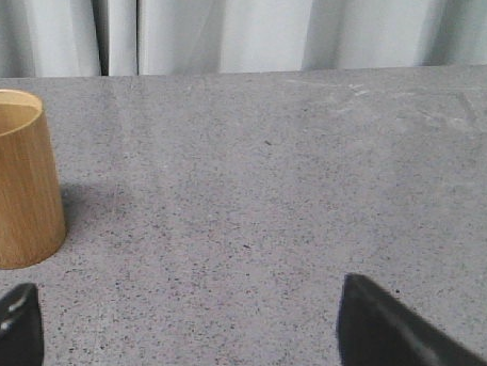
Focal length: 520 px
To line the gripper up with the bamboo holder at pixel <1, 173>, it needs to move 0.142 meters to the left.
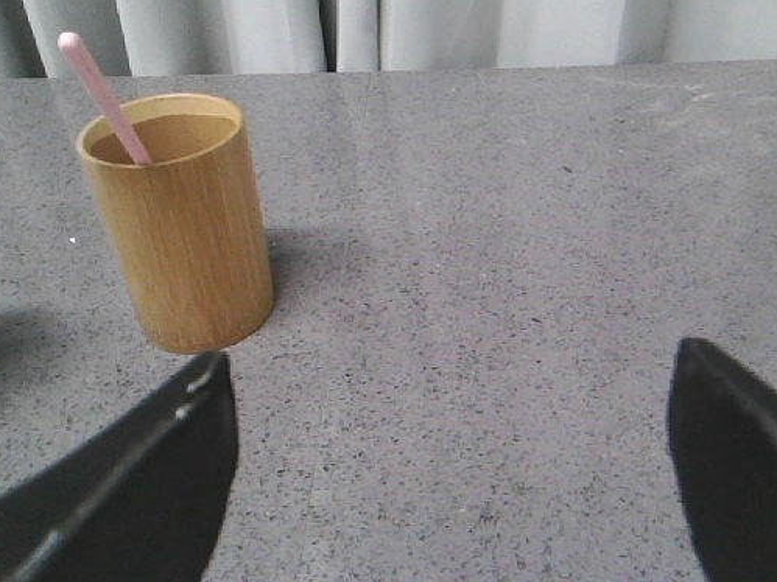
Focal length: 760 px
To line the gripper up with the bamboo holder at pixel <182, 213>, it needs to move 0.140 meters to the left.
